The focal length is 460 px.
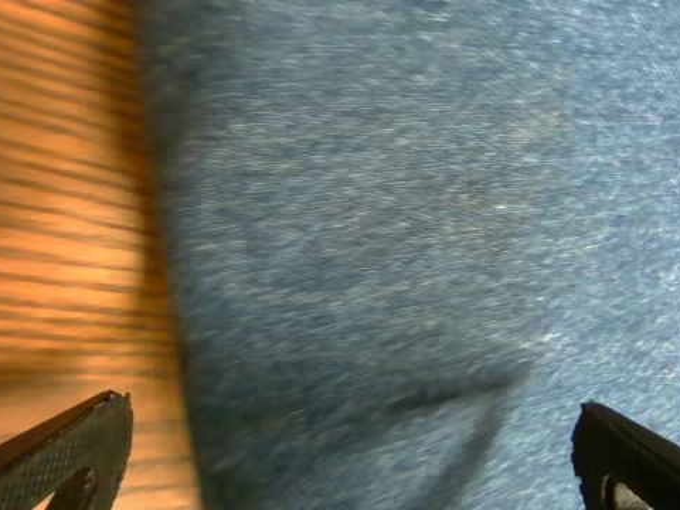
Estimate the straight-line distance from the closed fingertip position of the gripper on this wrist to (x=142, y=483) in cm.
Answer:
7.3

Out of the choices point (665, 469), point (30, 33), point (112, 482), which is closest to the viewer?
point (665, 469)

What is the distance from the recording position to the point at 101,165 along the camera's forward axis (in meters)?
0.119

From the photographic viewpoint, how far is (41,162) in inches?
4.49

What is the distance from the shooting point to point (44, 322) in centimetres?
11.7

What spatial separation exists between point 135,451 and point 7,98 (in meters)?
0.096

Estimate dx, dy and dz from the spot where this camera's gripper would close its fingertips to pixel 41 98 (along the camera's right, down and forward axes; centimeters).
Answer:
(-7.4, -7.2, 1.8)

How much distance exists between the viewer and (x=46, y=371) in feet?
0.387

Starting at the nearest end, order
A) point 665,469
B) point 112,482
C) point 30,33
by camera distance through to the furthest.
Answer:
point 665,469 → point 112,482 → point 30,33

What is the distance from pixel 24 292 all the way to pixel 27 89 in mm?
49

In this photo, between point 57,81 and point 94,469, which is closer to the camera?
point 94,469

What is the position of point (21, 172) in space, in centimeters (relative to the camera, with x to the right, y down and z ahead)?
(-7.7, -2.0, 11.3)

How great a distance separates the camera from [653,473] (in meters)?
0.069

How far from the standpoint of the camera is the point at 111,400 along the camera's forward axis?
0.090 meters

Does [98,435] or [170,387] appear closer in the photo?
[98,435]

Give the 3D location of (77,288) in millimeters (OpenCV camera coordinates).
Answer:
(-68, 9, 119)

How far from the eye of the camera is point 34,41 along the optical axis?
0.111m

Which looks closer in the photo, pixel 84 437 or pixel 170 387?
pixel 84 437

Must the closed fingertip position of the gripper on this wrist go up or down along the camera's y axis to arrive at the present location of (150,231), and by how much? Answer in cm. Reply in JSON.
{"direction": "up", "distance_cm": 4.0}

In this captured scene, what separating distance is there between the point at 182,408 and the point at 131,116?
0.082 m

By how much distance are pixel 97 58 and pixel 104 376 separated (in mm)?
82

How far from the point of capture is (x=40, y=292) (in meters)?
0.116

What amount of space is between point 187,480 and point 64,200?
0.086 metres

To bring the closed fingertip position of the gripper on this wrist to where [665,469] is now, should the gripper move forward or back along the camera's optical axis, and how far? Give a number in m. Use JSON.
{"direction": "back", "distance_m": 0.029}

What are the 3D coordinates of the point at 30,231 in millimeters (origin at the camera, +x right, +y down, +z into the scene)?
(-76, -6, 114)

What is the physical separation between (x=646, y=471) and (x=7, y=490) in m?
0.095

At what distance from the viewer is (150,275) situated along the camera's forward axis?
12.7 centimetres
